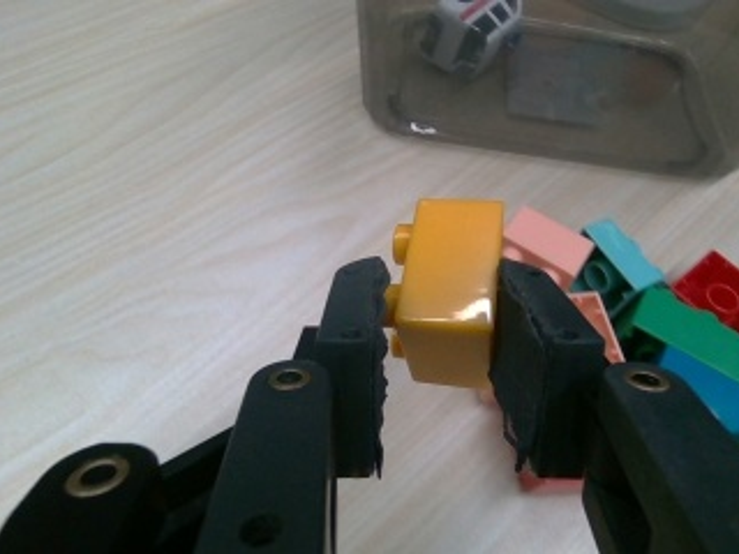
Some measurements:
Of the two, the point at (174, 21) and the point at (583, 56), which one is farther back?
[A] the point at (174, 21)
[B] the point at (583, 56)
Answer: [A]
Determine whether the point at (130, 31) is located at a distance greater than 18 cm from the camera.
[A] Yes
[B] No
Answer: [A]
Which lies at a shorter distance from the camera: the point at (606, 485) or the point at (255, 128)?
[A] the point at (606, 485)
[B] the point at (255, 128)
Answer: [A]
which one is more distant the point at (539, 121) or the point at (396, 425)
[A] the point at (396, 425)
[B] the point at (539, 121)
Answer: [B]
Distance of the point at (396, 425) relative to the point at (583, 56)?
[A] 49.3 cm
[B] 86.1 cm
[C] 28.2 cm
[D] 16.2 cm
Answer: [D]
distance from the point at (539, 121) to the point at (255, 128)?
[A] 14.0 cm
[B] 3.4 cm
[C] 7.0 cm
[D] 28.3 cm
Answer: [A]
